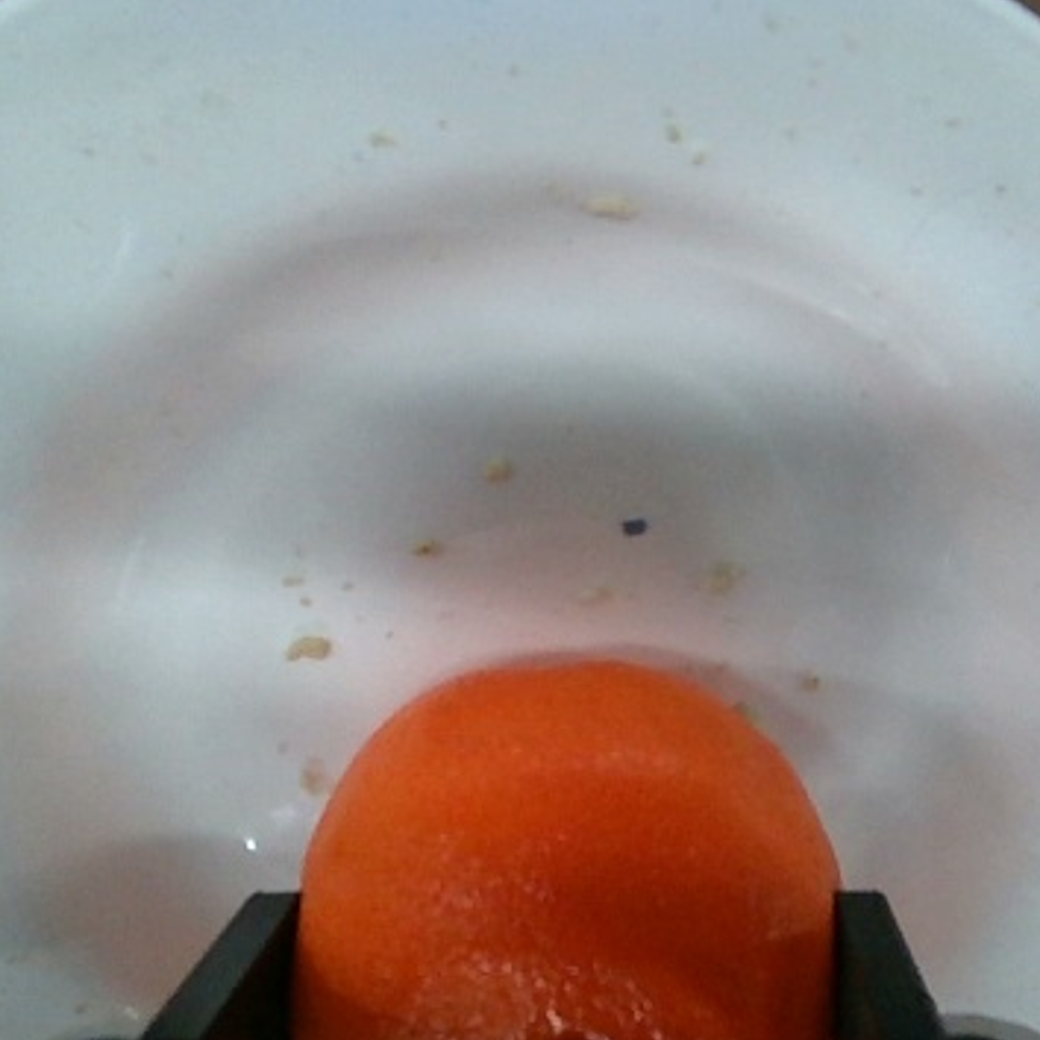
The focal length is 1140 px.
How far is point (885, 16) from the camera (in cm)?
12.5
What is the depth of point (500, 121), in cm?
13.7
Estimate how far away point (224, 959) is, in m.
0.136
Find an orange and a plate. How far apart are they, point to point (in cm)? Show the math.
Orange: at (565, 918), depth ≈ 12.6 cm
Plate: at (571, 171), depth ≈ 14.2 cm
Difference across the image ≈ 8.7 cm
Depth difference = 14.2 - 12.6 = 1.6 cm
Total distance = √(difference across the image² + depth difference²) = √(8.7² + 1.6²) = 8.8 cm
